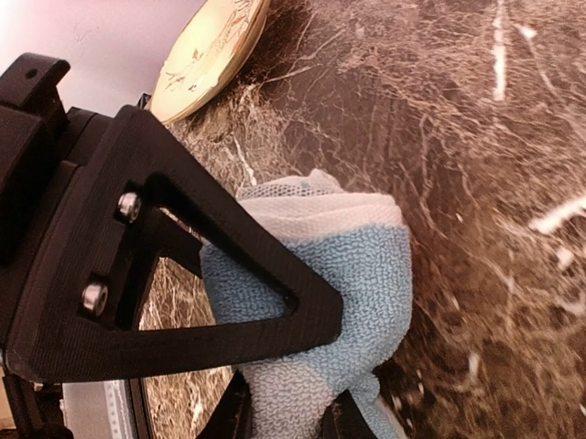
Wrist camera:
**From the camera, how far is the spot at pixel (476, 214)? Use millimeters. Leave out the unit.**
102

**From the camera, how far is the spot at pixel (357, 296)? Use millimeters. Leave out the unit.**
84

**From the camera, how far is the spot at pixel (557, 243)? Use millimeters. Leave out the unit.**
78

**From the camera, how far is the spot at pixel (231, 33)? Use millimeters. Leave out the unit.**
265

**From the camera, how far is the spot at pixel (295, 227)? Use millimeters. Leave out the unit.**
91

